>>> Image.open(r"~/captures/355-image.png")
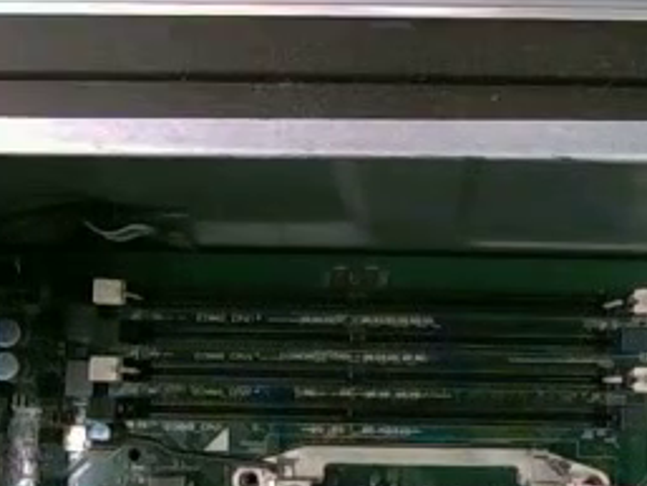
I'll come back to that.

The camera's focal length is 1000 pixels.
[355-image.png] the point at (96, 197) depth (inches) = 10
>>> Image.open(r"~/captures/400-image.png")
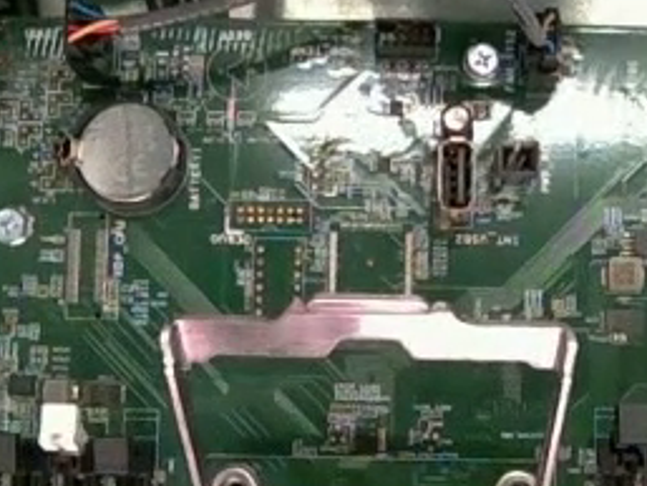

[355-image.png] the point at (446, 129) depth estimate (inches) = 5
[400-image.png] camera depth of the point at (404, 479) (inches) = 8
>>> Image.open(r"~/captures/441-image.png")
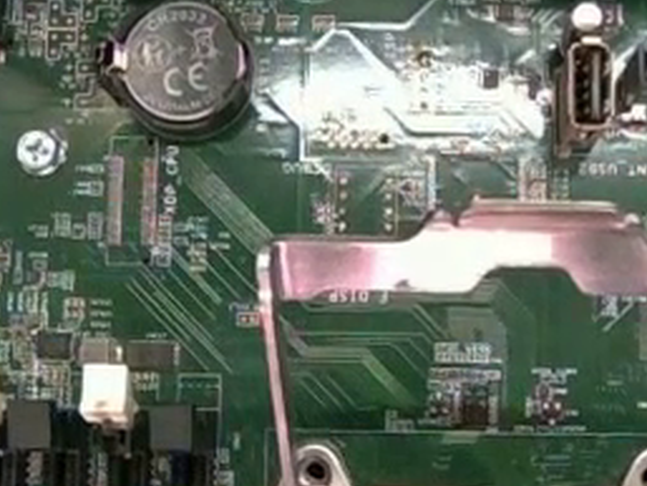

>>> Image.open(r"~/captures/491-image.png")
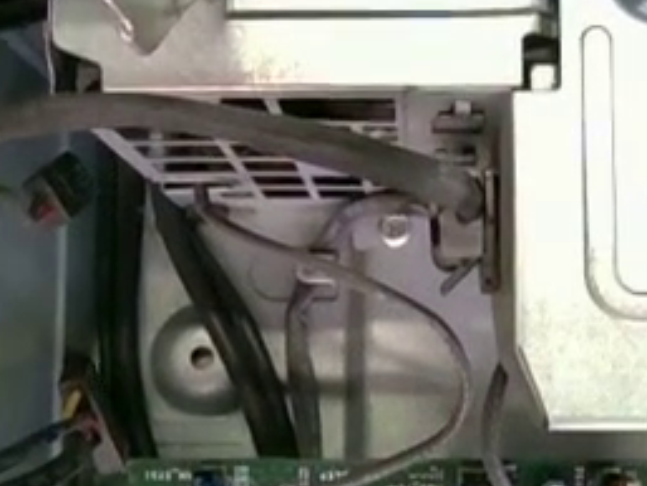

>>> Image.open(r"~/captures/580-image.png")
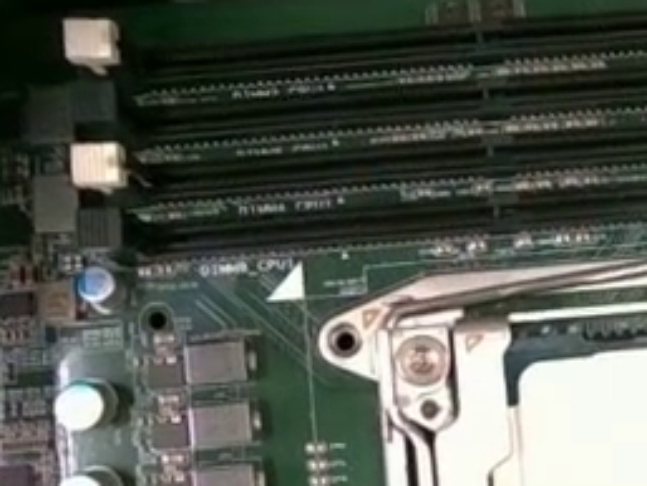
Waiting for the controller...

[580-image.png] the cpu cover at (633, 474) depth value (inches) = 6
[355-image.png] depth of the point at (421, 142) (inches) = 5
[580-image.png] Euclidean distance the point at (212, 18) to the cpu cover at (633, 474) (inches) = 4
